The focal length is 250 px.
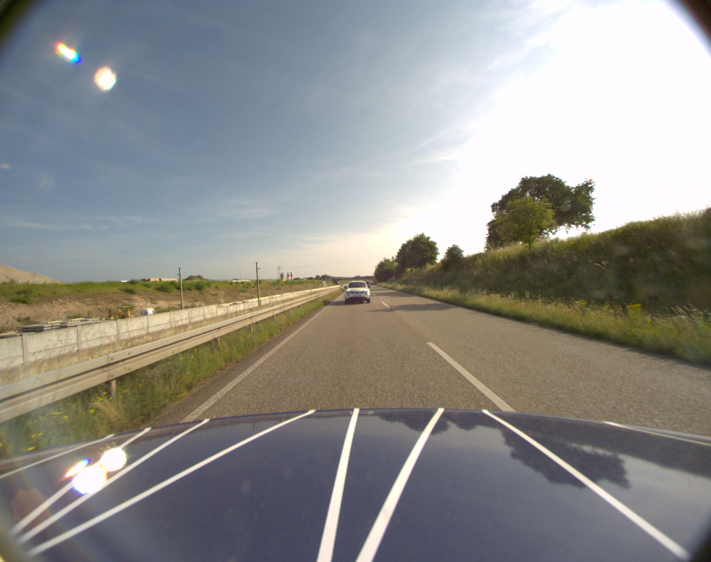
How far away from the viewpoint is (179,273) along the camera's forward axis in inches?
1689

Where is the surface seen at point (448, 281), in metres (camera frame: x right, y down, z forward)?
(10.04, -0.28, 27.35)

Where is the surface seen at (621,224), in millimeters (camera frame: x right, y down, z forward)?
(13239, -2971, 12487)

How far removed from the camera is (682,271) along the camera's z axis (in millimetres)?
7935

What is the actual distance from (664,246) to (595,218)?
36312mm

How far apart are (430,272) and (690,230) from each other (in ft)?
97.2

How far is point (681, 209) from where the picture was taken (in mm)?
10435

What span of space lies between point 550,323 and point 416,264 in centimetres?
3919

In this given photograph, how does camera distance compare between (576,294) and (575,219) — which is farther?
(575,219)

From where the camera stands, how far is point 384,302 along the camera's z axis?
17609 millimetres

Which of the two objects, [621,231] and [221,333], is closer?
[221,333]

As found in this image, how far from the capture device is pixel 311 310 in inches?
520

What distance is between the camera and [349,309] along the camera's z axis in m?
14.6

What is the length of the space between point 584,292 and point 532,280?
3639 mm

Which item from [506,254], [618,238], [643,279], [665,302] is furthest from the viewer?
[506,254]

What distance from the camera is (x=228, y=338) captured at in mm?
5549

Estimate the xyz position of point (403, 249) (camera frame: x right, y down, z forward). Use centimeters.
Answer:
(1099, -822, 5945)

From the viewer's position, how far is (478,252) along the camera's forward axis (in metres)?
27.8

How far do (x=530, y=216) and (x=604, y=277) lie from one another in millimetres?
8750

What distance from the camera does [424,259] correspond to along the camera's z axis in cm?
4621

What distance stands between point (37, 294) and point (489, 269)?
6242 cm

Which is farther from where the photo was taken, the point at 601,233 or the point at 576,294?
the point at 601,233

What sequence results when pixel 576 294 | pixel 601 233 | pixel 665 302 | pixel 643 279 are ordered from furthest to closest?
pixel 601 233 → pixel 576 294 → pixel 643 279 → pixel 665 302
